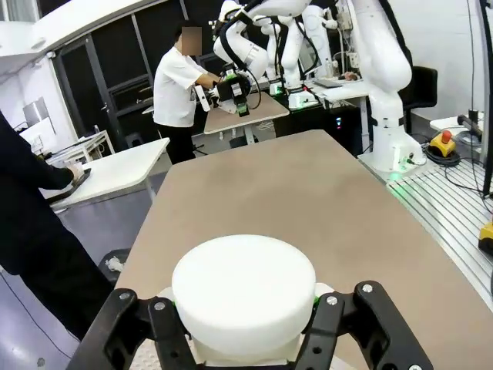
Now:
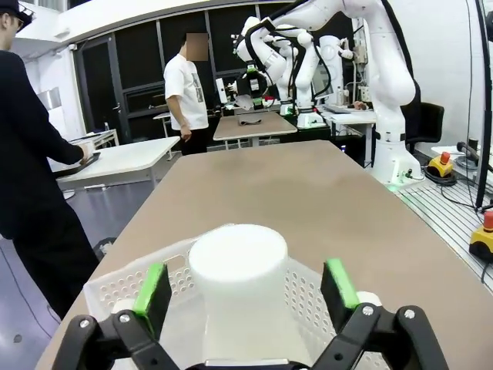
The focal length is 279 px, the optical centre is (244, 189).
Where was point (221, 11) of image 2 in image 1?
out of view
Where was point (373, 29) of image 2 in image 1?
[360, 8]
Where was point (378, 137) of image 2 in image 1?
[375, 124]
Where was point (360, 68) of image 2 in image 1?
[346, 34]
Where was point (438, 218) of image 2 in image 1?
[445, 209]
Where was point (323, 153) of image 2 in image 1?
[318, 146]
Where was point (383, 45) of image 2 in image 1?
[372, 26]
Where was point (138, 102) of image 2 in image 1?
[125, 98]
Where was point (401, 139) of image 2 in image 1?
[400, 124]
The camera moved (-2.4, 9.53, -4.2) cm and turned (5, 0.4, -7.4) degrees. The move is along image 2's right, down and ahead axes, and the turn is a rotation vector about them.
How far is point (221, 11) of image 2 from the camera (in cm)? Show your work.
Same point in image 1: out of view, so can't triangulate
Depth ≈ 373.2 cm
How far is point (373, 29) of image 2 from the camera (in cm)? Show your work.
Same point in image 1: (360, 8)
Lens distortion: too large to triangulate
Depth ≈ 73.7 cm
